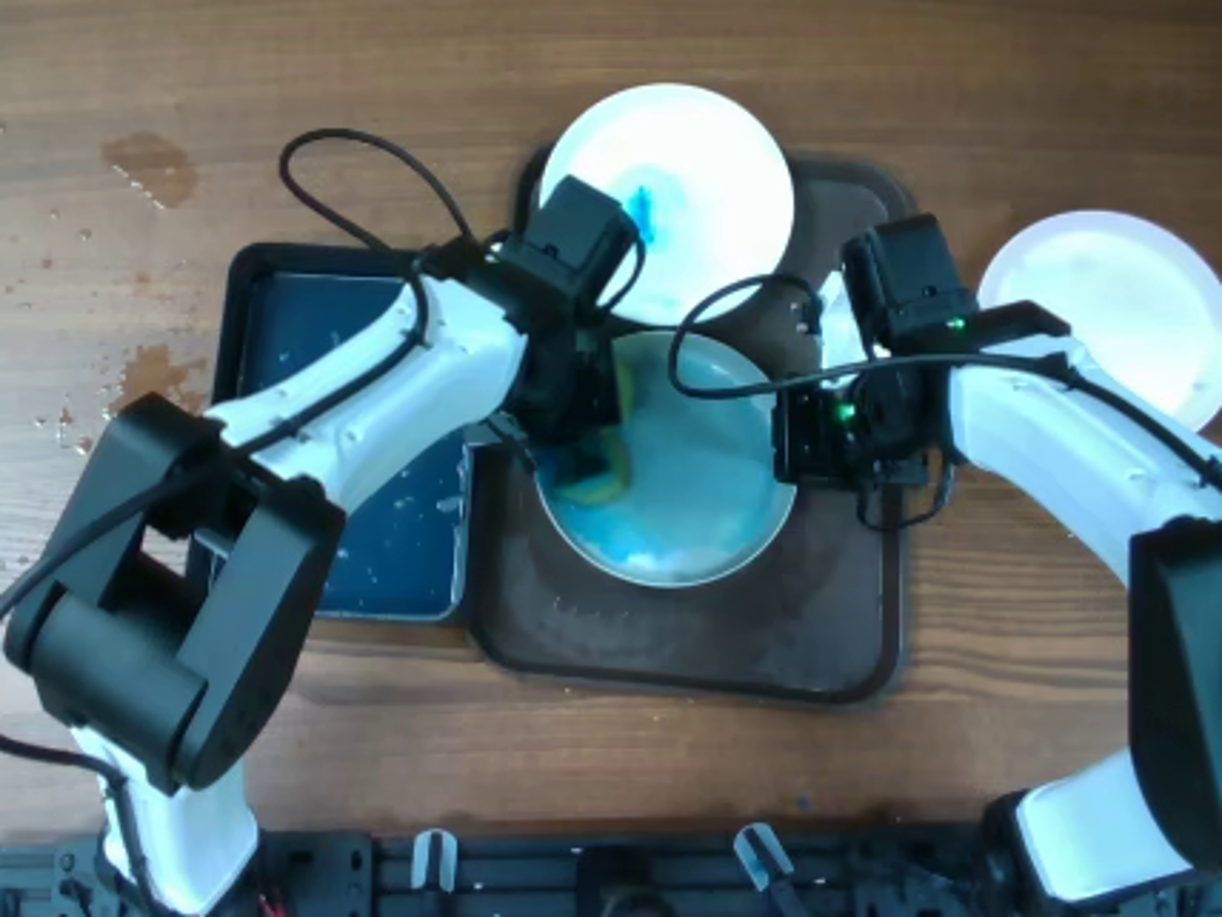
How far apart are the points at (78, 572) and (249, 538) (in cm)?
7.0
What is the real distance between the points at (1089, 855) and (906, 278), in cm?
30.9
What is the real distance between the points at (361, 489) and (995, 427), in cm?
29.8
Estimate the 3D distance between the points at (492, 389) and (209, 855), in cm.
27.0
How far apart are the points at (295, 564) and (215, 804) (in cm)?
21.0
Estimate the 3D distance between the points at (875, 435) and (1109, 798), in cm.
25.1
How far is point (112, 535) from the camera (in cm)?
47.3
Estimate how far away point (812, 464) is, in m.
0.811
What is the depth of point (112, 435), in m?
0.472
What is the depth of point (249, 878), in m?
0.706
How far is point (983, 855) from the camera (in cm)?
71.1
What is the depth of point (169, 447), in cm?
47.1
